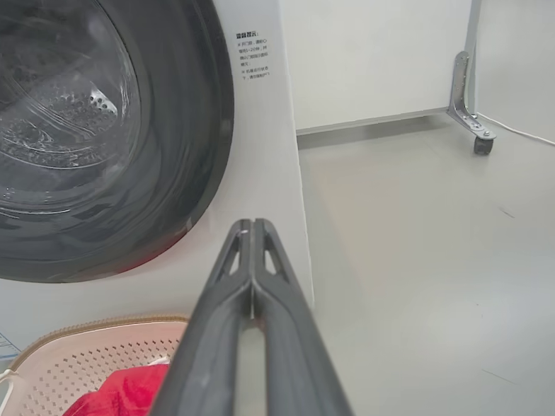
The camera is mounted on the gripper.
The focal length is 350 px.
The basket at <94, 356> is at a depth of 49 centimetres.
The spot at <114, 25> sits 30 centimetres from the camera.
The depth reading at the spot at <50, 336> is 46 centimetres.
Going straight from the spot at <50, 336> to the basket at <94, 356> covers 7 centimetres.
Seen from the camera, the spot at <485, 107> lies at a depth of 109 centimetres.
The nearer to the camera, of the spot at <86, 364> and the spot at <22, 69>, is the spot at <22, 69>.
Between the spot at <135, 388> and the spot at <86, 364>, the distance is 11 centimetres.
